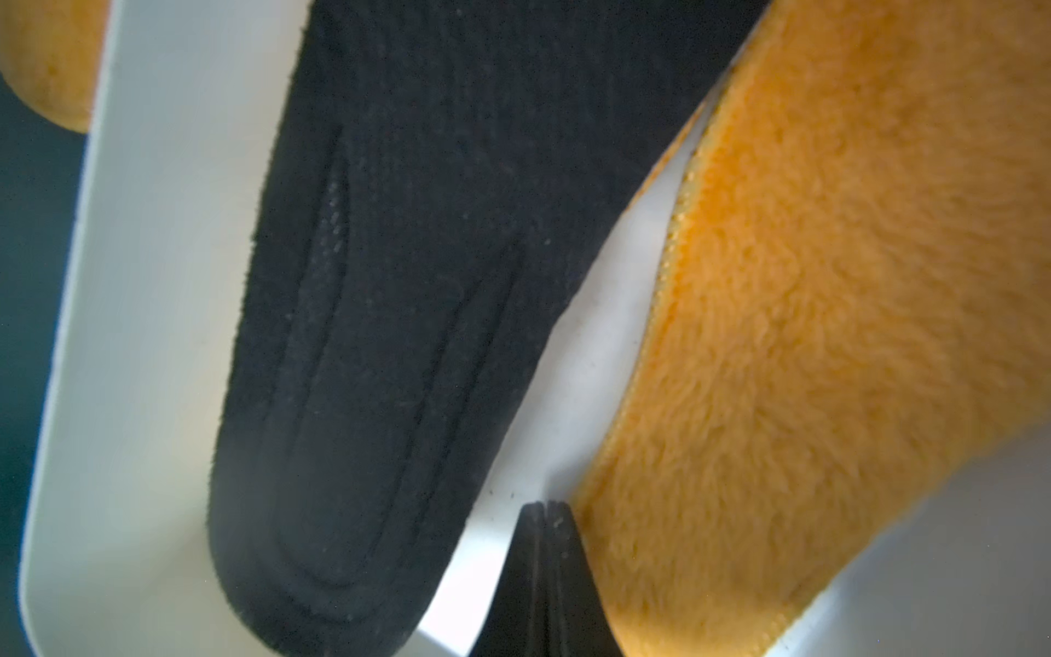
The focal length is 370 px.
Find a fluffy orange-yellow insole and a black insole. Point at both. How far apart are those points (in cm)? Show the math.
Fluffy orange-yellow insole: pixel (844, 359), depth ≈ 7.8 cm
Black insole: pixel (479, 124), depth ≈ 7.0 cm
Gap in the image plane ≈ 8.7 cm
Depth gap = 7.8 - 7.0 = 0.8 cm
Straight-line distance = √(gap in the image plane² + depth gap²) = √(8.7² + 0.8²) = 8.7 cm
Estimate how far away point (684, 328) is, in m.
0.084
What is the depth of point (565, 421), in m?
0.098
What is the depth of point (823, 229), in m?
0.073
